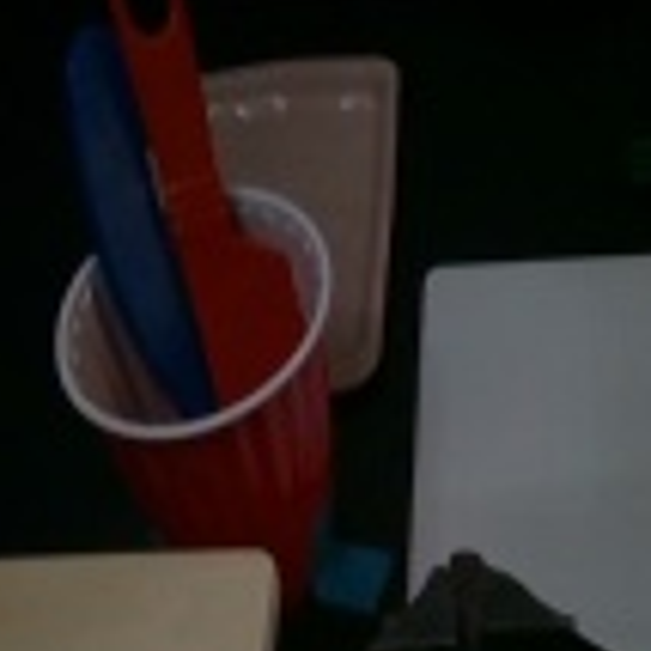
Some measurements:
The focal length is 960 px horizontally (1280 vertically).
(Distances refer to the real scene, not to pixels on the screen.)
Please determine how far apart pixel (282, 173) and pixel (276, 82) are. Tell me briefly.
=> distance from pixel (282, 173) to pixel (276, 82) is roughly 6.3 centimeters
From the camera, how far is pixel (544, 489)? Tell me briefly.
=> The z-distance from the camera to pixel (544, 489) is 41.1 centimeters.
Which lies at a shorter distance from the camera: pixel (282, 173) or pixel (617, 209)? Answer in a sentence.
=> Pixel (282, 173) and pixel (617, 209) differ in depth, and the closer of them is pixel (617, 209).
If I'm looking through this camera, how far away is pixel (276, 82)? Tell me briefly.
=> Measured from the camera, pixel (276, 82) is 62.9 centimeters away.
